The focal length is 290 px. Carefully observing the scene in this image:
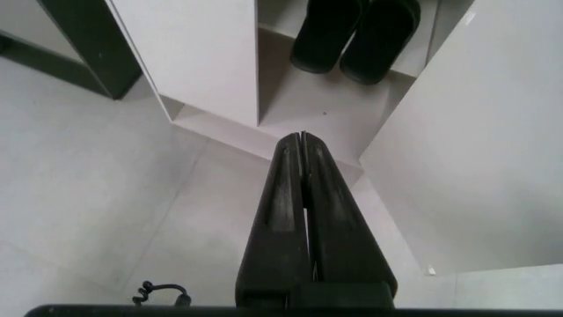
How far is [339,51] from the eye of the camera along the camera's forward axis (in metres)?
0.487

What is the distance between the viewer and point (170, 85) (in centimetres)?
69.5

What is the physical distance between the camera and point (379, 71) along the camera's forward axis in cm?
47.1

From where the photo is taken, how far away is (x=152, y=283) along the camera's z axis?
677mm

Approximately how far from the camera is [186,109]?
86.0 cm

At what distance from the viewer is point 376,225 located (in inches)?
28.08
